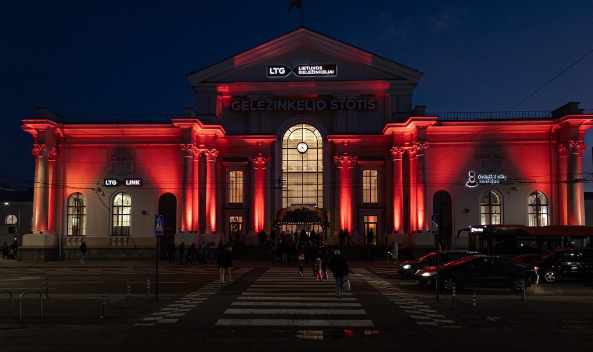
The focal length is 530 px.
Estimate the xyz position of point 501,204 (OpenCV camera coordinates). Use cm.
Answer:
(1772, 247, 4629)

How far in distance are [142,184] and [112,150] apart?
13.5ft

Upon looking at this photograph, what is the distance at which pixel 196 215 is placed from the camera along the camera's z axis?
44.7 meters

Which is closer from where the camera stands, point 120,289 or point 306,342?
point 306,342

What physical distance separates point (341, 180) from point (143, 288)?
28.1 metres

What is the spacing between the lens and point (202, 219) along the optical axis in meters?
47.0

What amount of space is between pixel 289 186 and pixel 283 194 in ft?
3.12

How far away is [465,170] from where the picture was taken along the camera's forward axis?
1827 inches

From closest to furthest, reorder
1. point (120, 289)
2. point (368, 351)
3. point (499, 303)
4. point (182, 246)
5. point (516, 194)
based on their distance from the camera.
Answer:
point (368, 351) → point (499, 303) → point (120, 289) → point (182, 246) → point (516, 194)

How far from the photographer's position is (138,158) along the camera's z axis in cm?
4716

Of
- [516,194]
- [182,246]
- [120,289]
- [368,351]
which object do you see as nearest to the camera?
[368,351]

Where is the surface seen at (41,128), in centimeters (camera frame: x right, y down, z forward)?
(-2133, -400, 4451)

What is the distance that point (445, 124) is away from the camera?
1821 inches

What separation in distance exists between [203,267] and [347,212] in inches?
622

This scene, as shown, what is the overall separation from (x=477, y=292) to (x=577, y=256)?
777cm

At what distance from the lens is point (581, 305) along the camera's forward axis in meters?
17.7

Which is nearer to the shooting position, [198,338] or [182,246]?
[198,338]

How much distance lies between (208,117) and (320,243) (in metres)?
14.9

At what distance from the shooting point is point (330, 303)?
17.4 meters

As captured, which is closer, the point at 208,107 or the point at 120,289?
the point at 120,289

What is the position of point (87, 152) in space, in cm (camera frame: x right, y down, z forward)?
(-1854, -207, 4721)

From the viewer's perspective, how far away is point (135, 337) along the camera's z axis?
478 inches

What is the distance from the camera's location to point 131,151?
47161 mm
